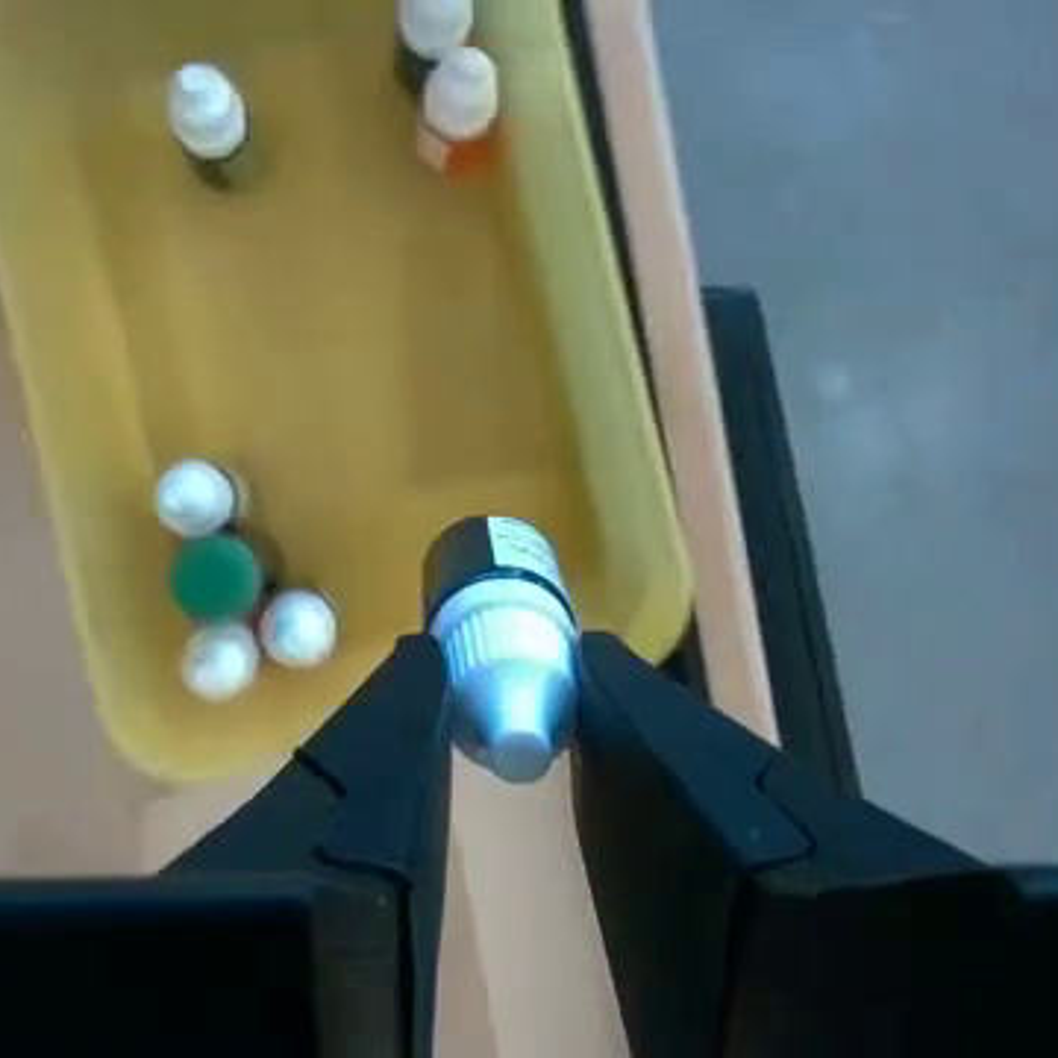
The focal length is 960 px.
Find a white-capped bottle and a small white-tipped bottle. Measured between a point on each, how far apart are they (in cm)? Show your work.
White-capped bottle: pixel (301, 615), depth ~ 21.9 cm
Small white-tipped bottle: pixel (462, 83), depth ~ 22.5 cm
Gap across the image ~ 13.0 cm
Depth gap = 22.5 - 21.9 = 0.6 cm
Distance = sqrt(gap across the image**2 + depth gap**2) = sqrt(13.0**2 + 0.6**2) = 13.0 cm
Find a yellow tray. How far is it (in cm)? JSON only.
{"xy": [345, 327], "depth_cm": 26.2}
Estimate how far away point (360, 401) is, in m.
0.26
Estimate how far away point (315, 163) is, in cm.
26.1
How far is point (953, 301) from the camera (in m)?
1.15
